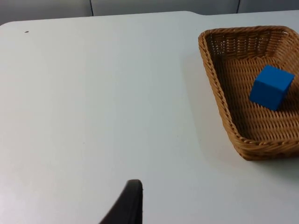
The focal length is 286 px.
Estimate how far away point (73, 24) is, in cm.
74.9
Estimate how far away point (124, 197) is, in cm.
13.0
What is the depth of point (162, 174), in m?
0.46
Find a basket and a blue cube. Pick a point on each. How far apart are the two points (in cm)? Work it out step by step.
Basket: pixel (214, 79), depth ≈ 51.6 cm
Blue cube: pixel (271, 86), depth ≈ 49.3 cm
Difference in the image plane ≈ 9.2 cm
Depth difference = 51.6 − 49.3 = 2.3 cm
Distance = √(difference in the image plane² + depth difference²) = √(9.2² + 2.3²) = 9.5 cm
